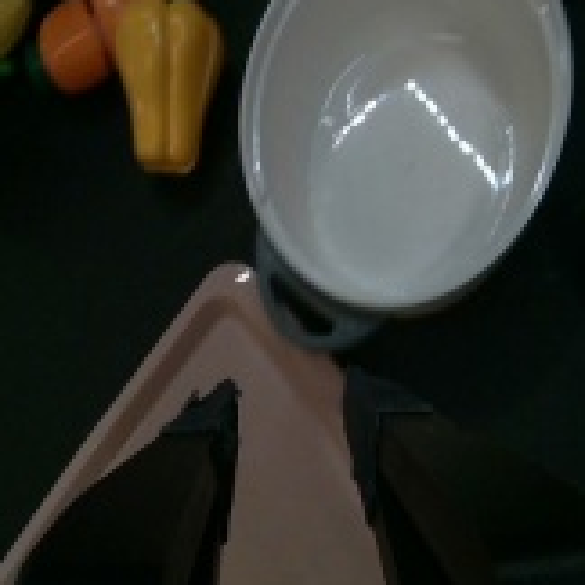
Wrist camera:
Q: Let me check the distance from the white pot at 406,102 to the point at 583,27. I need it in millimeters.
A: around 77 mm
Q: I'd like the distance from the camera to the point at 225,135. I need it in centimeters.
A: around 30.8 cm
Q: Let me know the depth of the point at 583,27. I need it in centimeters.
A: around 25.5 cm
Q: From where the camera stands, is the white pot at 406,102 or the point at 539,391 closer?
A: the point at 539,391
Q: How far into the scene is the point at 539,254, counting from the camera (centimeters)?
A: around 24.3 cm
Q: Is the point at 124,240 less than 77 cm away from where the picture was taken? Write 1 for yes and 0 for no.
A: 1
